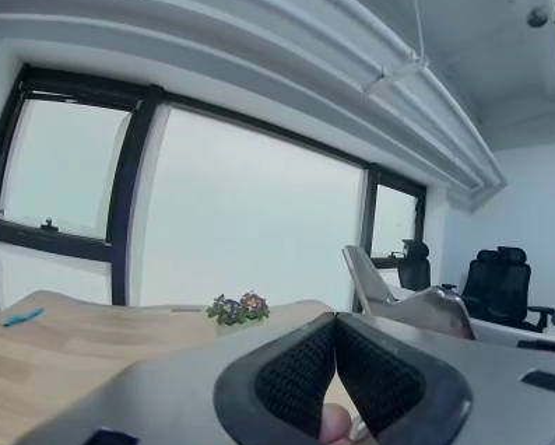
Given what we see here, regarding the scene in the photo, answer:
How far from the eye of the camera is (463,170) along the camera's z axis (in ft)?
5.702

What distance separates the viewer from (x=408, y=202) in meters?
1.942

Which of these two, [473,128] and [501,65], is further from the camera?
[501,65]

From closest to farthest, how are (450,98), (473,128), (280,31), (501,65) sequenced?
(280,31)
(450,98)
(473,128)
(501,65)

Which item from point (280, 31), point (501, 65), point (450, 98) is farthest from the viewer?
point (501, 65)

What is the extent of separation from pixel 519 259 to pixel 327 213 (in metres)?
1.924

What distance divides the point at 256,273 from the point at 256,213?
1.280ft

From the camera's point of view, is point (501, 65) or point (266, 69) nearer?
point (266, 69)

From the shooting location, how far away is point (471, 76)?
155.2cm

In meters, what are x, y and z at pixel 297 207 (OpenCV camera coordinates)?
(0.135, -0.103, 1.476)

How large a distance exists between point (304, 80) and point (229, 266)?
1200 millimetres

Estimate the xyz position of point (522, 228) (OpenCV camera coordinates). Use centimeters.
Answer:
(286.0, 12.3, 146.7)

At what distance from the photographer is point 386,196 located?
1787mm

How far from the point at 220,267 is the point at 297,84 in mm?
1167

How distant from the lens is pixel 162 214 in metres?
1.178

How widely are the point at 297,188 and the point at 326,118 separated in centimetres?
51.8

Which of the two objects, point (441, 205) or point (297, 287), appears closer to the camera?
point (297, 287)

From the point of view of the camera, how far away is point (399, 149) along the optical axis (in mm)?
1424

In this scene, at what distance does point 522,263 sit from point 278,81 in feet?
8.392

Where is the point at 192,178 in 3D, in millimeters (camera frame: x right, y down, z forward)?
(-503, -250, 1224)

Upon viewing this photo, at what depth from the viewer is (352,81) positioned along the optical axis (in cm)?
98.9

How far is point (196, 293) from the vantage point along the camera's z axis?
1.257m

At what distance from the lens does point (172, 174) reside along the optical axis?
1.183 meters
